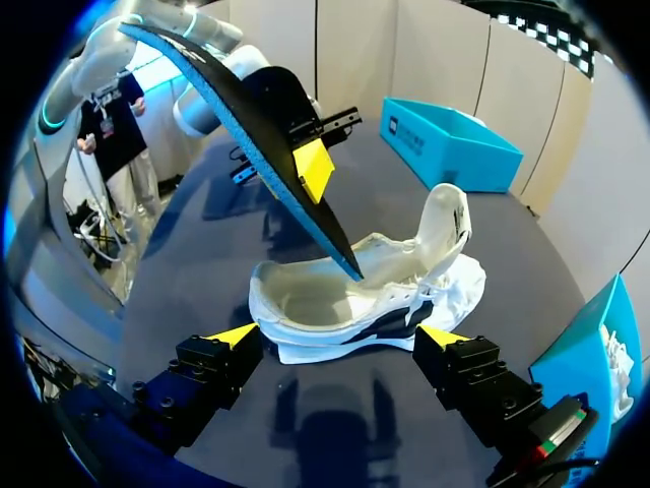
Prompt: What's the camera depth reading for the insole located at (240, 127), in m? Answer in JSON.
Response: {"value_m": 0.059}

Prompt: Estimate the distance between the camera and the shoe located at (325, 306). (in m) Answer in JSON.
Response: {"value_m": 0.233}

Prompt: Give the depth of point (329, 184) relative to the camera. (in m) Answer in JSON.
Response: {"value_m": 0.442}

